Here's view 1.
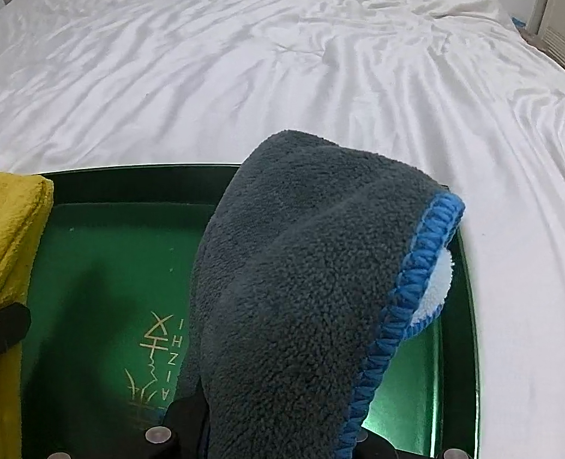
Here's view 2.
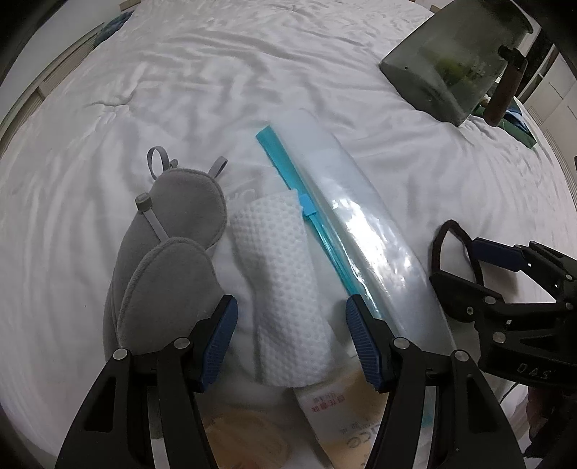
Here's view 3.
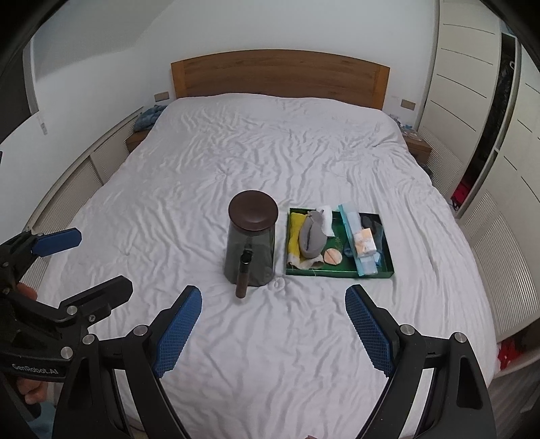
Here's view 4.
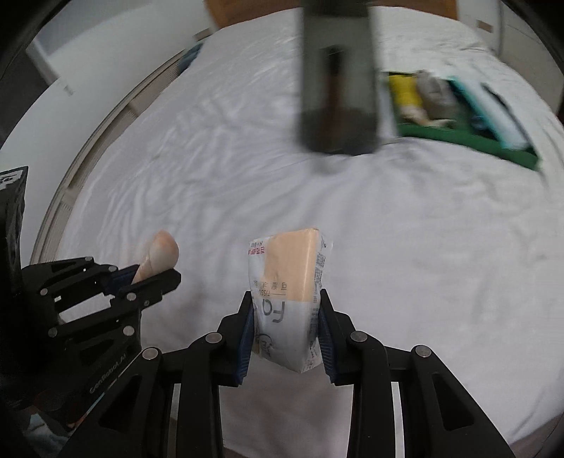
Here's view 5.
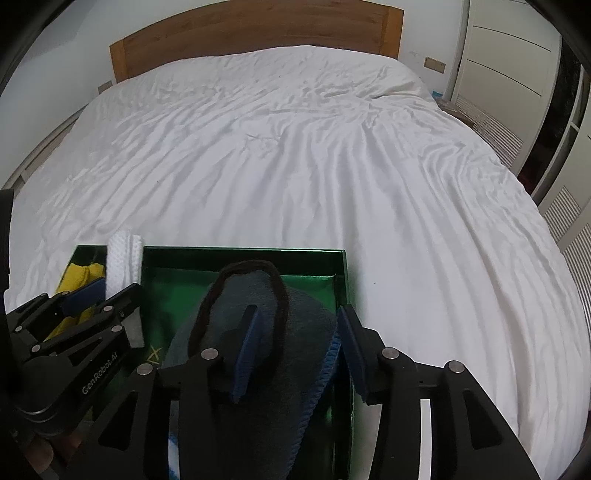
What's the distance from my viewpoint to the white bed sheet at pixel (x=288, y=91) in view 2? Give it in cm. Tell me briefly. 16.7cm.
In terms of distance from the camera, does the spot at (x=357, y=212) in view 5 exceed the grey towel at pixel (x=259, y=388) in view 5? Yes.
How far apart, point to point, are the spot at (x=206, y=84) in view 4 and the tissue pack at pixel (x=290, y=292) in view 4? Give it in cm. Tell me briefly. Just about 81.6cm.
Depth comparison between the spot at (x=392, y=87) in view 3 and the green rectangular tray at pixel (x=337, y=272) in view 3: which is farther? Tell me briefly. The more distant is the spot at (x=392, y=87) in view 3.
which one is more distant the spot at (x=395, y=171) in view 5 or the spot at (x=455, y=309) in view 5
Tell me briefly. The spot at (x=395, y=171) in view 5 sits farther back.
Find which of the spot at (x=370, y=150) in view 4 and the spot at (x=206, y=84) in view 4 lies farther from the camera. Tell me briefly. The spot at (x=206, y=84) in view 4, it's more distant.
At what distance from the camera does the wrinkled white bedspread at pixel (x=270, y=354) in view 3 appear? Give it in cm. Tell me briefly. Somewhere near 41.9cm.
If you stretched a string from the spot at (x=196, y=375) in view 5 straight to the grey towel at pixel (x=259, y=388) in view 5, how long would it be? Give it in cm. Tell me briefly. My estimate is 3.9cm.
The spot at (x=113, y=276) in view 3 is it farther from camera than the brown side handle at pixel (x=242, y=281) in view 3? Yes.
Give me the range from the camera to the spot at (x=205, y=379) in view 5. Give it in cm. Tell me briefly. It's 6.1cm away.
